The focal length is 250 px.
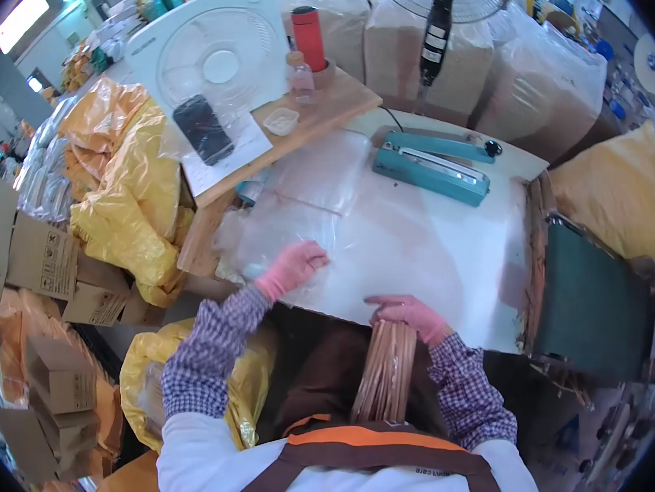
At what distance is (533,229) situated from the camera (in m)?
0.55

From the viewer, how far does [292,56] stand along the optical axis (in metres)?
0.42

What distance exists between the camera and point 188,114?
407mm

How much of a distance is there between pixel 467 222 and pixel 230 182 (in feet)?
1.94

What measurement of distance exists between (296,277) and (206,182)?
30.6cm

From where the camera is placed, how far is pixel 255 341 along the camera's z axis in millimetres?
1072

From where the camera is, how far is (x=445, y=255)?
0.55 m

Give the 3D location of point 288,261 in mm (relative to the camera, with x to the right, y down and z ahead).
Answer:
(-64, 26, 416)

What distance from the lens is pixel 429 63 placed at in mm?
519

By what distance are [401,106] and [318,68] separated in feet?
1.79

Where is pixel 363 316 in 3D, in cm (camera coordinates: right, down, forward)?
(7.9, 15.5, 53.8)

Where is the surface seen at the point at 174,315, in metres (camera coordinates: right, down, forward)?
(-0.739, 0.343, 1.028)

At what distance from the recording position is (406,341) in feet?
1.31

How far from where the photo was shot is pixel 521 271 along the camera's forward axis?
0.53 m

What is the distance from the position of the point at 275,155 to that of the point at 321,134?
120mm

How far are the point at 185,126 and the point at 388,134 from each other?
46.9 centimetres

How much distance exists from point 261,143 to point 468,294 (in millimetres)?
611

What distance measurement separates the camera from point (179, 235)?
2.198 ft
